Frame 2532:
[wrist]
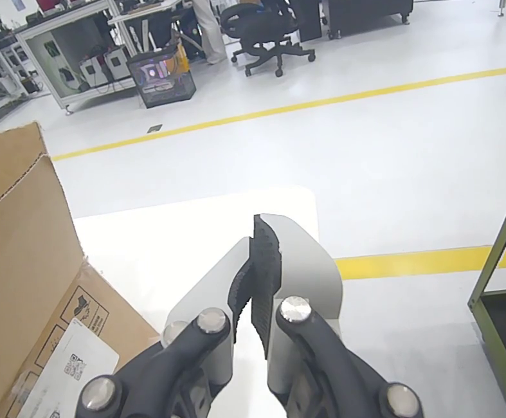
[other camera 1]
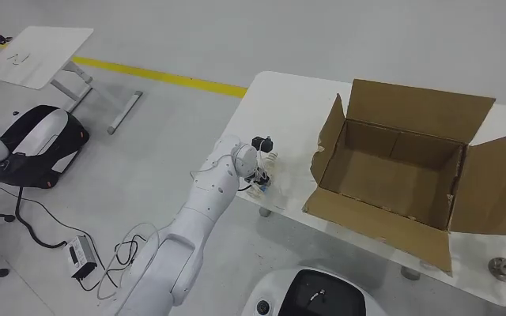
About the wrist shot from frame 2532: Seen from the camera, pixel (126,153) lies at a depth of two hundred thirty-two centimetres.
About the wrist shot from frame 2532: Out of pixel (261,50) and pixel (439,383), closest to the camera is pixel (439,383).
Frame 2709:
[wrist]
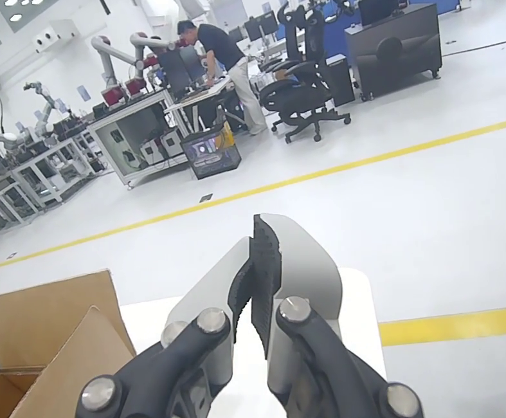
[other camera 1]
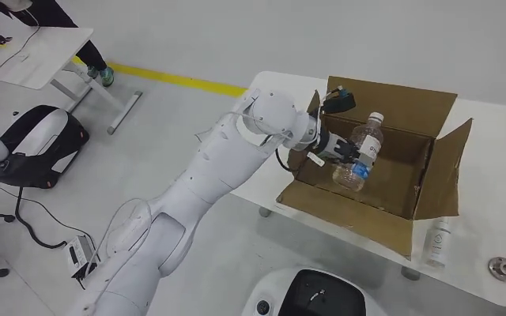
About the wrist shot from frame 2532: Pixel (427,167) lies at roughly one hundred forty-eight centimetres from the camera.
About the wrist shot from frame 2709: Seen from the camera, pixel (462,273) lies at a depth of one hundred nineteen centimetres.
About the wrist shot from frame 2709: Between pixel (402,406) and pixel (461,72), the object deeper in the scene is pixel (461,72).
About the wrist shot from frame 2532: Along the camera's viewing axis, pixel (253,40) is two hundred eighty-four centimetres out.
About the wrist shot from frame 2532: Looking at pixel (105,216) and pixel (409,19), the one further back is pixel (409,19).
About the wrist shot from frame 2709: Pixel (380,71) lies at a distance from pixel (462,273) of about two hundred sixty-seven centimetres.
